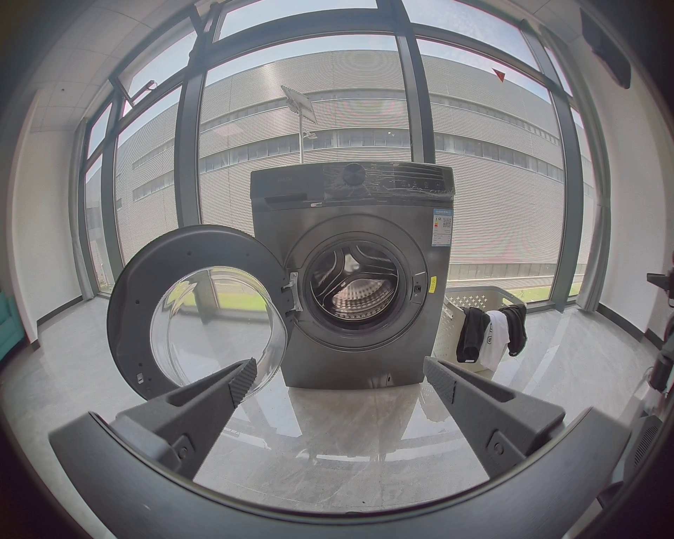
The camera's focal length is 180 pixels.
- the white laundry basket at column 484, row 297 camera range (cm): 80.2
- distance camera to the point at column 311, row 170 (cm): 45.5
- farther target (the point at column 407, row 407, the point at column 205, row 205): point at column 205, row 205
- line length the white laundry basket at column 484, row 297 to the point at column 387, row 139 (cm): 102.1
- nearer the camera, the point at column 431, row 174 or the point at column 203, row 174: point at column 431, row 174
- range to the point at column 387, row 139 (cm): 88.7
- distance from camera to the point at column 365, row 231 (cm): 50.1
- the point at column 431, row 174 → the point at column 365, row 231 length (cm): 25.3
